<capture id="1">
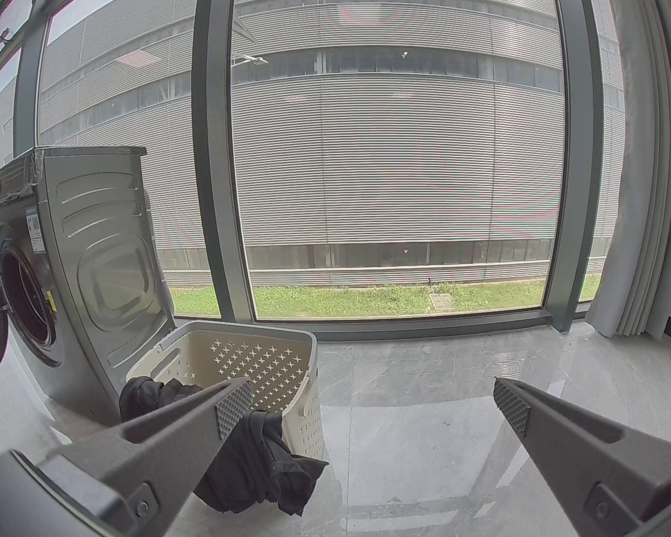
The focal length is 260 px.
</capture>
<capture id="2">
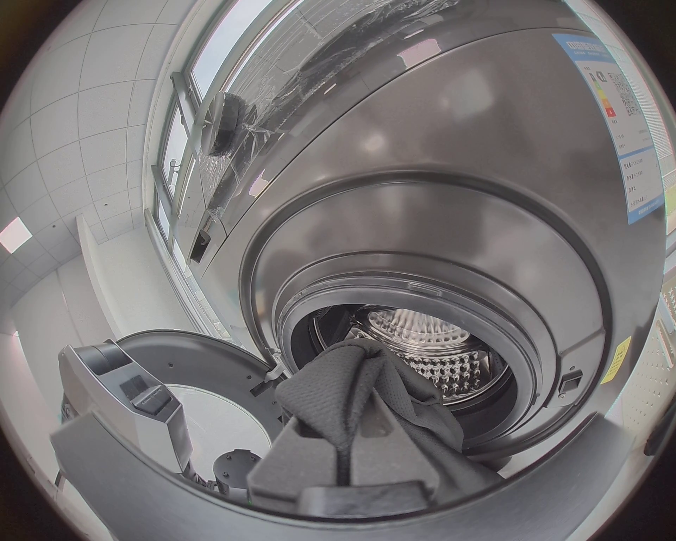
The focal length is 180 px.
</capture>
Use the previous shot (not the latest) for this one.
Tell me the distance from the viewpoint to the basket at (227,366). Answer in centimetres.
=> 68.8cm
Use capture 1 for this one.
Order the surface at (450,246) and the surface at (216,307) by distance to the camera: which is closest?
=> the surface at (450,246)
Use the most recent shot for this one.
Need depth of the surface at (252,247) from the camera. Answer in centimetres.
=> 17.6cm
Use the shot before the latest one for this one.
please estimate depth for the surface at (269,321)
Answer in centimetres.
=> 121.0cm
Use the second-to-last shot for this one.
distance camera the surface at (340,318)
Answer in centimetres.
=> 118.1cm
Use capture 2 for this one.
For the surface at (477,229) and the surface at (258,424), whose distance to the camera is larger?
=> the surface at (258,424)
